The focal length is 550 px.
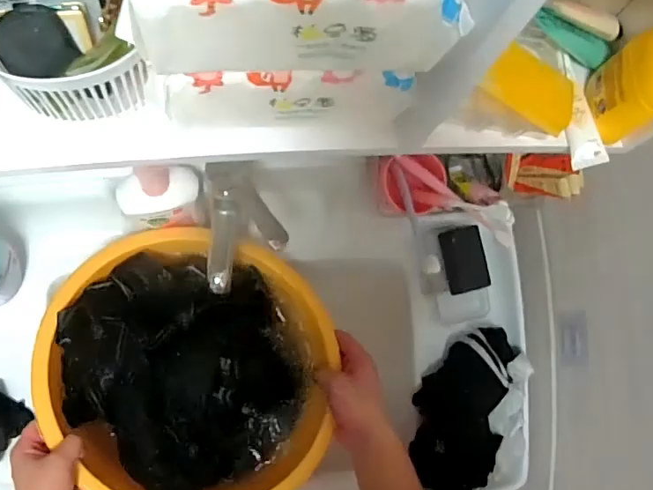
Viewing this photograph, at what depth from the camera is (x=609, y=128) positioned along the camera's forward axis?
39.4 centimetres

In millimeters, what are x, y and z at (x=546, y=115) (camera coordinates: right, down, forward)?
(172, -92, 382)

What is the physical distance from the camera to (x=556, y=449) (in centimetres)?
67.3

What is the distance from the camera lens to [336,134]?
1.246ft

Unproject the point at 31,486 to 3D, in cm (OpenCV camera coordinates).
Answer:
(-26.9, 24.2, 43.4)

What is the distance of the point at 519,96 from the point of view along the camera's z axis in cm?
38.3

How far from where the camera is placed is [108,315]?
1.860 ft

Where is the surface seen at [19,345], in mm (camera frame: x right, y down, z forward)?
(-398, 139, 629)

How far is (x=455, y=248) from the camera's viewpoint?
71.7 centimetres

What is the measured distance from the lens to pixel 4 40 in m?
0.271

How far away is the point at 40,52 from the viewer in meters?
0.283

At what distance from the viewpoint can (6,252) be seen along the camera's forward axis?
0.585 meters
